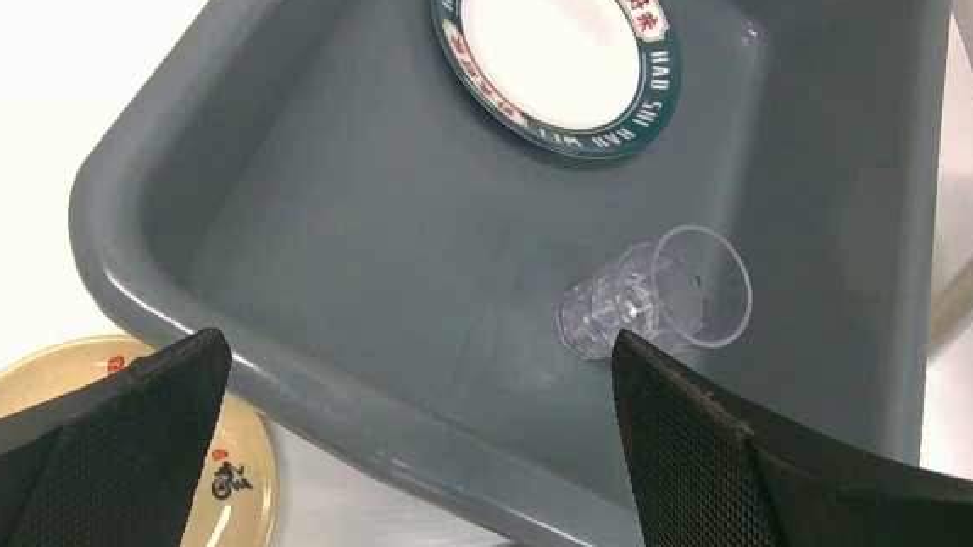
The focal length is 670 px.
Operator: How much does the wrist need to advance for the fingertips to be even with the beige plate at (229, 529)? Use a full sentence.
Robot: Looking down the gripper's axis, the fingertips are behind the beige plate at (229, 529) by 2.4 centimeters.
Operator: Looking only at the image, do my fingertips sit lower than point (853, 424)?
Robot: No.
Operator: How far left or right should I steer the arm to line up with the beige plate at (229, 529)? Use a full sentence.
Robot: Measured left/right from the fingertips, the beige plate at (229, 529) sits 9.8 centimeters to the left.
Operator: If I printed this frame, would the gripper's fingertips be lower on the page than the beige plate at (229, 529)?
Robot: No.
